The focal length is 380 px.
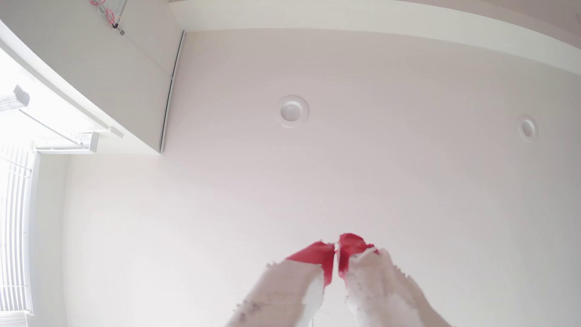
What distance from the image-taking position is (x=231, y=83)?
955 mm

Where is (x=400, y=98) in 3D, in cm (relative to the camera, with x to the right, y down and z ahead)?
(24.2, -18.5, 91.5)

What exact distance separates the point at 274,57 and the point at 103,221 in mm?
666

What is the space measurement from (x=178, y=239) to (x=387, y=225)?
1.684 ft

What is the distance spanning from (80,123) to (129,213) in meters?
0.29

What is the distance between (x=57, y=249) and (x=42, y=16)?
28.95 inches

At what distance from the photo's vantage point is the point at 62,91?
592 mm

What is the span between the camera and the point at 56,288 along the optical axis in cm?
83.4

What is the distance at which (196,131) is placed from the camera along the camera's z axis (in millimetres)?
933

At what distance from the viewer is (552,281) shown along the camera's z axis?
0.78 m

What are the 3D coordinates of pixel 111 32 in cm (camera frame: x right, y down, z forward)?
(-42.6, -30.5, 66.0)

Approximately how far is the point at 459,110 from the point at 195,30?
0.78 metres

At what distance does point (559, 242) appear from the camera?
0.80m

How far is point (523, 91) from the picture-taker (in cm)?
89.9

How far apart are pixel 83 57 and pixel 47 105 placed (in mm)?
164

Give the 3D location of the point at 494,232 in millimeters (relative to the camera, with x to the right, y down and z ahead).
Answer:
(481, 157, 829)

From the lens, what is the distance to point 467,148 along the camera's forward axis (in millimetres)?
877

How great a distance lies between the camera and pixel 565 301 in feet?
2.51
